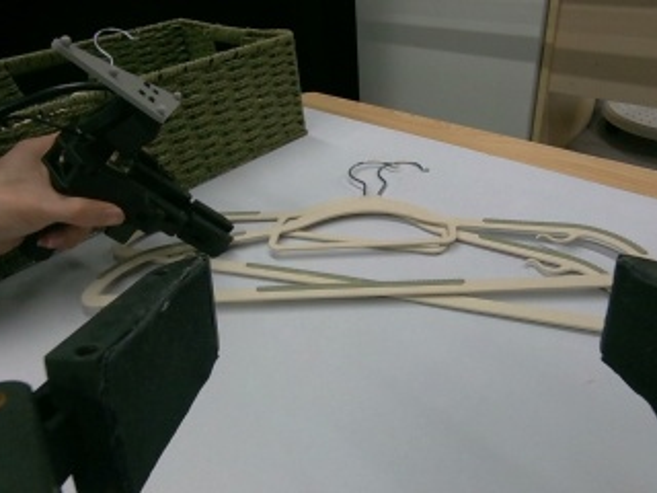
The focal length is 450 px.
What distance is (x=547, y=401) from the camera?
0.760 ft

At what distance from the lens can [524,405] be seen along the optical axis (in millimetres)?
232

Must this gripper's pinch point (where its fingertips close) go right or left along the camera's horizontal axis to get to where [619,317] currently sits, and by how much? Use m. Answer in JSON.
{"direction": "right", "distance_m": 0.041}

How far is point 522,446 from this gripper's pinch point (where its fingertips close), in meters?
0.16

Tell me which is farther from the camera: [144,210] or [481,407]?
[144,210]

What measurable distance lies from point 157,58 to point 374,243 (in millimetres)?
488

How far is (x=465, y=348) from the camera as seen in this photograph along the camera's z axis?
0.27 meters

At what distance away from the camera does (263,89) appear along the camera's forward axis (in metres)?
0.50

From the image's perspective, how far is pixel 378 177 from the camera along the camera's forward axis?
456 millimetres

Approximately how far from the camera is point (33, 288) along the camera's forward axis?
38.2 cm

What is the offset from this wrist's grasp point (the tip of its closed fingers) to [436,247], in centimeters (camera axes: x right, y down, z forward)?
(6.7, -0.6, 23.9)

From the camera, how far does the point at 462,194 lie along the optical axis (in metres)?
0.41

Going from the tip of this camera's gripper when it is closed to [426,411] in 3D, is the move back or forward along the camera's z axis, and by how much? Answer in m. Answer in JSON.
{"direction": "forward", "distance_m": 0.128}

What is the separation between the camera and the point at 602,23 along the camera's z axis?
1.19 metres

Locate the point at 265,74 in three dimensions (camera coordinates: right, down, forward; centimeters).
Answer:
(-6.8, -18.9, 49.9)

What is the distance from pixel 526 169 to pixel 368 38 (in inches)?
55.63

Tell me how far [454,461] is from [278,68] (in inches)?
17.24

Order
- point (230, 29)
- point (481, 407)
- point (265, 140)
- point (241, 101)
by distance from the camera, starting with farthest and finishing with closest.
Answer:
point (230, 29) > point (265, 140) > point (241, 101) > point (481, 407)

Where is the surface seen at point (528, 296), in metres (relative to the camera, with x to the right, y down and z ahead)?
(0.138, 0.035, 0.296)

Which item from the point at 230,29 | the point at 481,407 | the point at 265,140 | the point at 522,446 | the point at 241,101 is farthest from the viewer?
the point at 230,29

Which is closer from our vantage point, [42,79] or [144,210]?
[144,210]

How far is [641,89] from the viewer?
119.7 cm

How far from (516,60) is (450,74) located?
0.23 metres

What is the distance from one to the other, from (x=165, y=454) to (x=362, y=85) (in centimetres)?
173.3

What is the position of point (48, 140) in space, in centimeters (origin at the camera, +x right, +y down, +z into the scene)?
(-19.8, -7.5, 33.5)

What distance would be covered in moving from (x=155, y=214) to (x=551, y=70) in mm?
1417

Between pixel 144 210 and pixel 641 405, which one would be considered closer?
pixel 641 405
